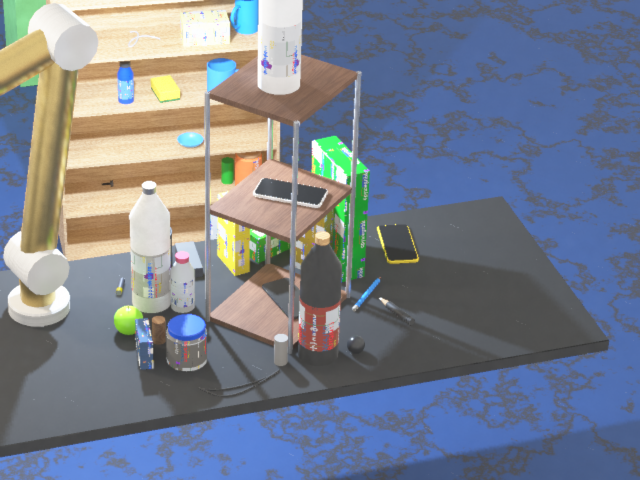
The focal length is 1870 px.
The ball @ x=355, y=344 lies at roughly 4.06 metres from the camera.
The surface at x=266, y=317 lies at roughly 4.17 metres from the camera.
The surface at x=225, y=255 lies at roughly 4.34 metres from the camera.
